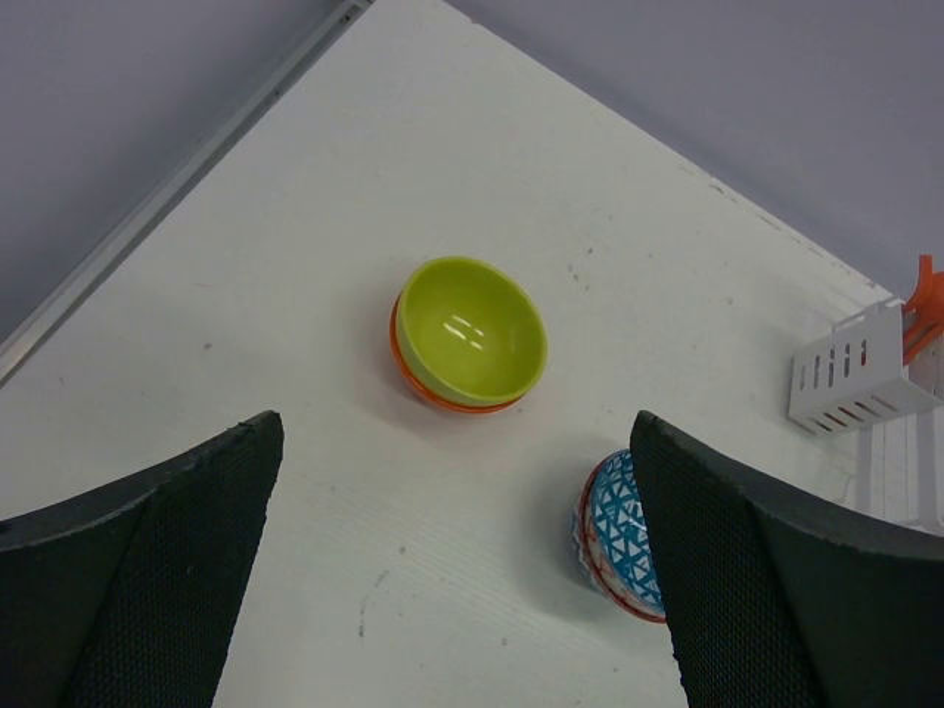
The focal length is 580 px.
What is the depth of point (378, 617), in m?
0.36
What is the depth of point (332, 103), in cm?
51.4
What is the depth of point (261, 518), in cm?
14.2
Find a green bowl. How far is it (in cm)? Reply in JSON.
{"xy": [469, 332], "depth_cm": 43.6}
